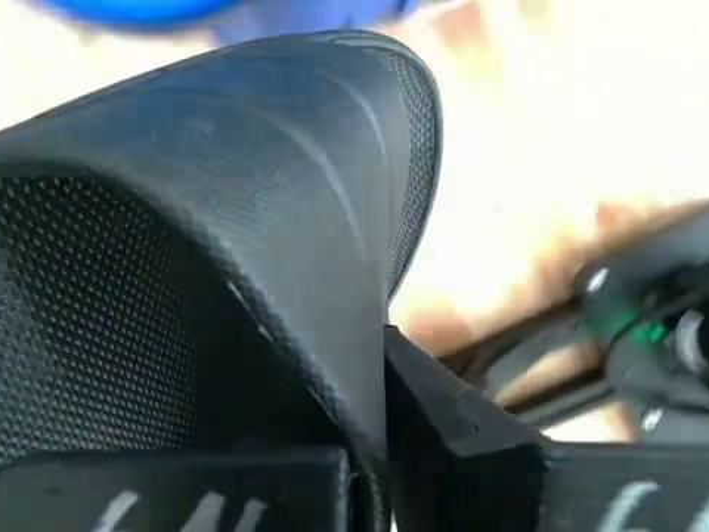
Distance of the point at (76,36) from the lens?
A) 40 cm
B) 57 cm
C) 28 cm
C)
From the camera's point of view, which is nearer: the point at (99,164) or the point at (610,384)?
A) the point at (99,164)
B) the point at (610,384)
A)
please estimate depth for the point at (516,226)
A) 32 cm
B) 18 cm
A)
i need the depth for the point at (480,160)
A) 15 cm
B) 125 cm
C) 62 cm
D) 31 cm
D)
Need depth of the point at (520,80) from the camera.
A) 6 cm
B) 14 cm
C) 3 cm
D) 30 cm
D)
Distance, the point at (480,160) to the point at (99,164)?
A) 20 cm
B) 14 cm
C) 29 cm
C)
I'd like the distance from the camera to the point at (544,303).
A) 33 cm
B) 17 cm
A)
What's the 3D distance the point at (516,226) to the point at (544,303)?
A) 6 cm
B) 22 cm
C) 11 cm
A)
